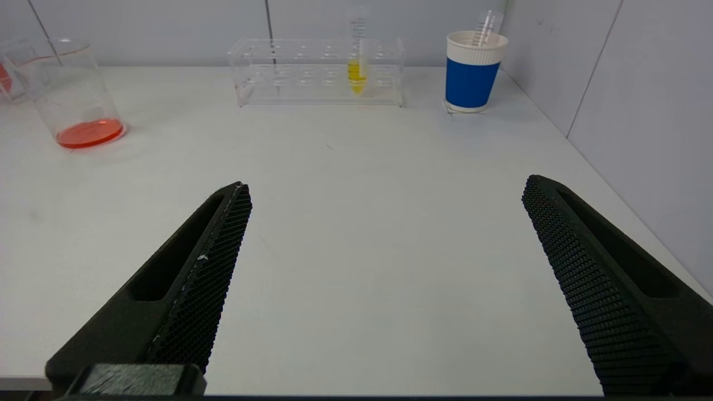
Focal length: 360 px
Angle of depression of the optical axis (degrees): 38 deg
